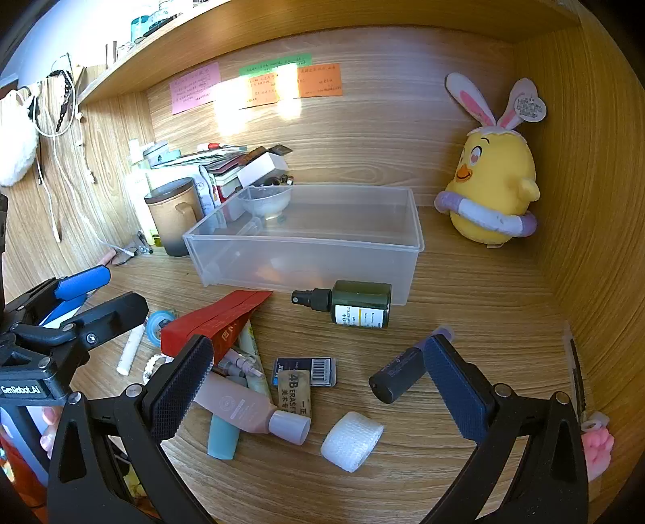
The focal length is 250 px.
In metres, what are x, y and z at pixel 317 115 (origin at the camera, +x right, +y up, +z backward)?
(-0.002, 0.272, -0.387)

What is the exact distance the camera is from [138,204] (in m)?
0.372

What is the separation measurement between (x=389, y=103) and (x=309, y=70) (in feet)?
0.494

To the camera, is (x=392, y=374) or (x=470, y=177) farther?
(x=470, y=177)

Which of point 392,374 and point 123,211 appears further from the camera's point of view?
point 123,211

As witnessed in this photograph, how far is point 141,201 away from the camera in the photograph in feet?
1.189

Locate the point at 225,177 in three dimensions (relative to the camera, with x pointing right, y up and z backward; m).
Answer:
(-0.162, 0.157, -0.395)

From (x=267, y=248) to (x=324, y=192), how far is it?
0.508 feet

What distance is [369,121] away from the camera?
37.1 centimetres

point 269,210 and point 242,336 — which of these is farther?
point 269,210

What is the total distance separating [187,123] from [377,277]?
527 millimetres

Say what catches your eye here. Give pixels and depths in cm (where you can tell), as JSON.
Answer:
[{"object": "eraser", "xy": [296, 393], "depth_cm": 16.5}, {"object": "yellow plush chick", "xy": [492, 181], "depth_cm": 24.2}, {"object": "red pouch", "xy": [214, 323], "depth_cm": 19.3}, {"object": "white bubble-wrap roll", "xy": [351, 439], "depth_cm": 11.7}, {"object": "dark purple tube", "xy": [403, 371], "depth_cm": 16.0}, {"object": "clear plastic bin", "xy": [306, 238]}]

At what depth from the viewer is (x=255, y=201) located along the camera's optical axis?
39.2 centimetres

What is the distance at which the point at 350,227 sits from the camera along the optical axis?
374mm

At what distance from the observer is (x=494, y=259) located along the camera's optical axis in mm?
287

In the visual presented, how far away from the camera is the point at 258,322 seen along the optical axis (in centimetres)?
24.8

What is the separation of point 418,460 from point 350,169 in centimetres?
44.2

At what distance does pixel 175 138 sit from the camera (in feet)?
1.520
